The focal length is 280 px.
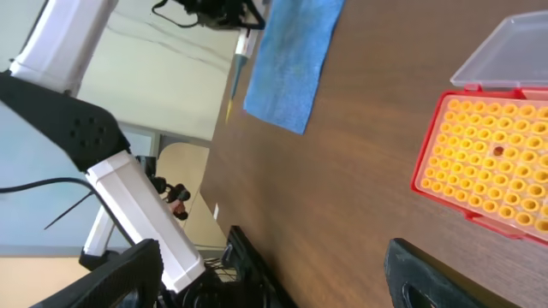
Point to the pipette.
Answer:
[240, 56]

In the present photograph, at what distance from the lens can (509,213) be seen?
6.81 inches

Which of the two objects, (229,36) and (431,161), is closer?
(431,161)

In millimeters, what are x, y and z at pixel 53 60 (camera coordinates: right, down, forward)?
(-263, -116, 335)

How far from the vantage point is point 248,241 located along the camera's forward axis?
58.2 cm

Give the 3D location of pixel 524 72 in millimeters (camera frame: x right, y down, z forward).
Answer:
(202, -67, 222)

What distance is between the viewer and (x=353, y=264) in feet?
1.12

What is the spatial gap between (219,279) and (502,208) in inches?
13.83

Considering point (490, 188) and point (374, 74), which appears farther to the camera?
point (374, 74)

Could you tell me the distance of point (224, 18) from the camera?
1.508 ft

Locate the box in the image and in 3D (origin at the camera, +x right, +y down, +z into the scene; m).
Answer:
(488,162), at (0.147, 0.005, 0.189)

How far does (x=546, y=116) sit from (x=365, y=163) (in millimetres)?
196

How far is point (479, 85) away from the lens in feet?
0.65

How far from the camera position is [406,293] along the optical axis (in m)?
0.08

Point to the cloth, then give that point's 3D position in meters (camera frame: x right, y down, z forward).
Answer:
[294, 59], at (0.044, -0.188, 0.543)

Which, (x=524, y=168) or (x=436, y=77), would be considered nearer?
(x=524, y=168)

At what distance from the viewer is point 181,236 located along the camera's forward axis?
38.3 cm

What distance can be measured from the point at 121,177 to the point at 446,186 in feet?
1.15

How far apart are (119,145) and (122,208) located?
0.08 m

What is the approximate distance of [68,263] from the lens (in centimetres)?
120.4
